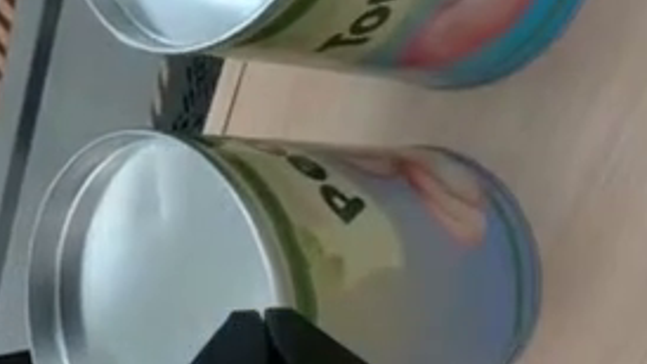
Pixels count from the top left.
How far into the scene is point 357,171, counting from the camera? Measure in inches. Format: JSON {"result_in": 6.4}
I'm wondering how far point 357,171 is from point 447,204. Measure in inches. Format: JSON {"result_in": 1.0}
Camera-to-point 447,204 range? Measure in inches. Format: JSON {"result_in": 6.9}
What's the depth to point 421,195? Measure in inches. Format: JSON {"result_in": 6.7}
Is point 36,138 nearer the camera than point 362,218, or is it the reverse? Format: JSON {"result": "point 362,218"}
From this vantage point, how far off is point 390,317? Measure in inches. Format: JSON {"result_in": 5.9}
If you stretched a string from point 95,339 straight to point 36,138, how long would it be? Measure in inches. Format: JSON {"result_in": 67.4}
